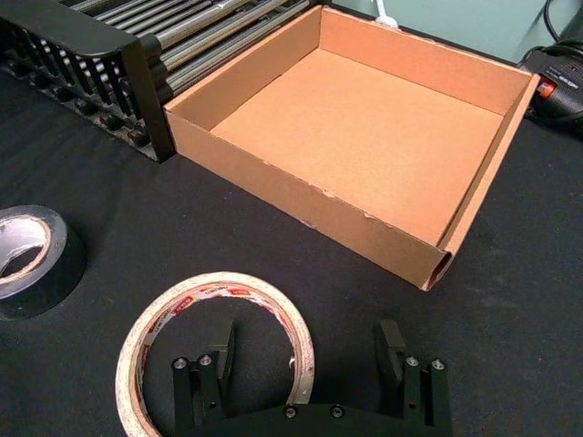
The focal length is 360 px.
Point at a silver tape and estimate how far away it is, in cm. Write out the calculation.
Pixel: (65, 266)
Opposite edges: (43, 207), (43, 312)
Size in the image = 312 - 207 = 105 px
True size ≈ 5.9 cm
Distance = focal length × true size / size in the image = 360 × 5.9 / 105 = 20.2 cm
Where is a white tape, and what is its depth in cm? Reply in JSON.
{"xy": [212, 289], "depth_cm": 19.8}
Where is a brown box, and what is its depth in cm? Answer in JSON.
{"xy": [273, 176], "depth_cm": 21.4}
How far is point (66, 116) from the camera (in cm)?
29.3
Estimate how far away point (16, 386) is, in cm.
16.9
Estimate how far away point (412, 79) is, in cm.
32.7
